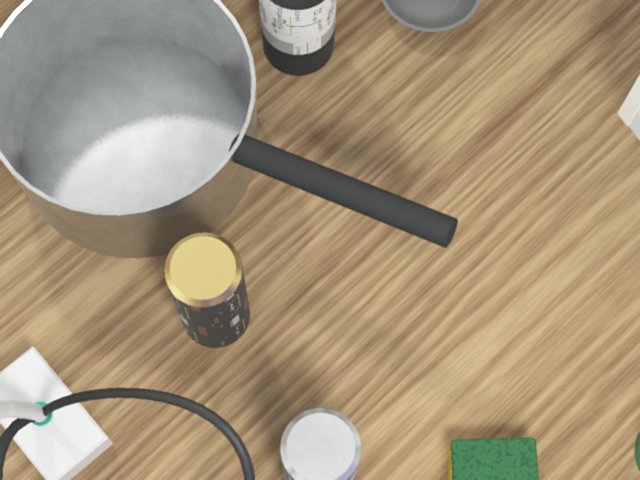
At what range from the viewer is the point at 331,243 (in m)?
1.020

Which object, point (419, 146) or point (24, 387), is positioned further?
point (419, 146)

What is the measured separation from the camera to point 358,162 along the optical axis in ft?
3.415

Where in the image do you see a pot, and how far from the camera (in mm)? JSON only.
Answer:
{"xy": [151, 126], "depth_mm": 1045}

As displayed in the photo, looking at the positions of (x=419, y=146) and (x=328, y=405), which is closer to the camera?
(x=328, y=405)

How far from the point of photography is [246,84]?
1.008 m

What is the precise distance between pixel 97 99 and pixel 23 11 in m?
0.117

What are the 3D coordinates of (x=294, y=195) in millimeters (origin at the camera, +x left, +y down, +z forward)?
(21, -36, 1032)

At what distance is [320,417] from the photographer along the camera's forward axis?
0.843m

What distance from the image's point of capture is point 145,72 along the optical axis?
105.9cm

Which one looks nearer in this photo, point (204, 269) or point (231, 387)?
point (204, 269)

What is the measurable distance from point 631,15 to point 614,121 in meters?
0.099

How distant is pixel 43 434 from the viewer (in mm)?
942

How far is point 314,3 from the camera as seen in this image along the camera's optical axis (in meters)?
0.950

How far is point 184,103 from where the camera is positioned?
105.1cm

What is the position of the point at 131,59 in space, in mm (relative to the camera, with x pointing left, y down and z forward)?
(156, -150, 1062)

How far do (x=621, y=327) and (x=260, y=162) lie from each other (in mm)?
316

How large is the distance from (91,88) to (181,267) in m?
0.249
